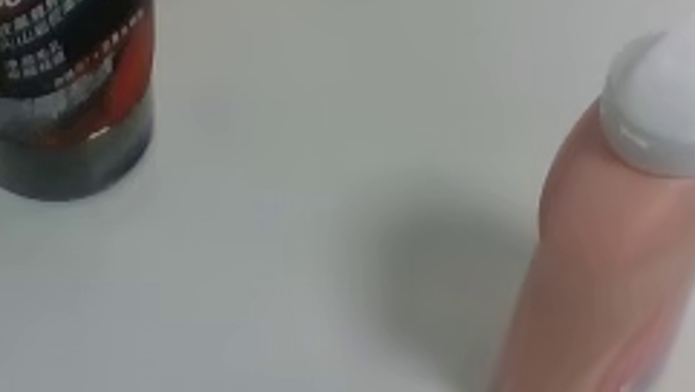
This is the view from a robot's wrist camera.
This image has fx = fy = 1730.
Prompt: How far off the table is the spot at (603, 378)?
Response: The spot at (603, 378) is 3.0 centimeters above the table.

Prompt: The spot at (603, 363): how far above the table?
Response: The spot at (603, 363) is 3.7 centimeters above the table.

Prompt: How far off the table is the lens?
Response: The lens's height over the table is 36.8 centimeters.

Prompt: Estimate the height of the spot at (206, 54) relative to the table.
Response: Relative to the table, the height of the spot at (206, 54) is 0.0 centimeters.

